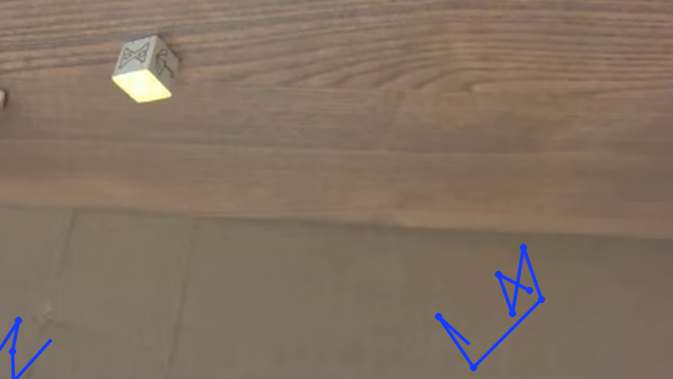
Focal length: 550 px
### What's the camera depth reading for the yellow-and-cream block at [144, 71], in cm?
34.3 cm

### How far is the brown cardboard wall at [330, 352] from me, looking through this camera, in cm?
58.0 cm

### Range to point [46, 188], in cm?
58.0 cm

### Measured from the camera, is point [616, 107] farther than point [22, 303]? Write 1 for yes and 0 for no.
0

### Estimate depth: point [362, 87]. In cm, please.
40.1 cm

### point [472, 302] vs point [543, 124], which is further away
Point [472, 302]

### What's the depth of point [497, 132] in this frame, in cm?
44.9 cm

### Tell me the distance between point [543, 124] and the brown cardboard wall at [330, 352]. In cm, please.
31.0 cm

